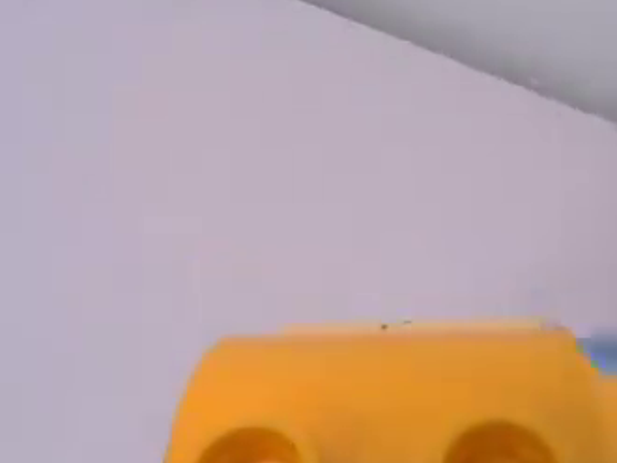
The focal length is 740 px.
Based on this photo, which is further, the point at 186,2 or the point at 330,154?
the point at 186,2

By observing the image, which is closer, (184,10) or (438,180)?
(438,180)

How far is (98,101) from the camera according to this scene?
364mm

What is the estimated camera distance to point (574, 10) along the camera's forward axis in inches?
15.02

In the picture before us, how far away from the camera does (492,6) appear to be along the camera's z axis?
402 millimetres

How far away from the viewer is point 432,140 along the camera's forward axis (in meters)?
0.364

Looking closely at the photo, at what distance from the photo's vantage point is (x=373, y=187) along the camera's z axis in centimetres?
34.2

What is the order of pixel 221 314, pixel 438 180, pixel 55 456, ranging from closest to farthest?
pixel 55 456
pixel 221 314
pixel 438 180

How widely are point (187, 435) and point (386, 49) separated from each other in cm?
35.5

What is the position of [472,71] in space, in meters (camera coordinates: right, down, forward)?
(0.090, -0.087, 0.398)

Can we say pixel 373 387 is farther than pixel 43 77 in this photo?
No

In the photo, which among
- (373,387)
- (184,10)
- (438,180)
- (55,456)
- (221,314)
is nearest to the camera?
(373,387)

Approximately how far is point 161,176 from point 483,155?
6.02 inches

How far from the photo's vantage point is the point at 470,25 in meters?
0.416

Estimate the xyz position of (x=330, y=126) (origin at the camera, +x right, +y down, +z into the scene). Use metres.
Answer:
(0.011, -0.051, 0.365)

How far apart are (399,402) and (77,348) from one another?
23.4 centimetres

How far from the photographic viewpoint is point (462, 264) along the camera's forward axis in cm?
31.9

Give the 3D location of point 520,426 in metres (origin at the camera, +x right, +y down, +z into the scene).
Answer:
(0.019, 0.018, 0.064)

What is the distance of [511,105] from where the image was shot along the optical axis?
38.5cm

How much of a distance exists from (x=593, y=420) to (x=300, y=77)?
1.084 ft

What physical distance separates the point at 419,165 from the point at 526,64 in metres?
0.116

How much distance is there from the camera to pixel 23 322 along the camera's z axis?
0.955 feet

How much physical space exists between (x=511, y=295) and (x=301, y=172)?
111 millimetres
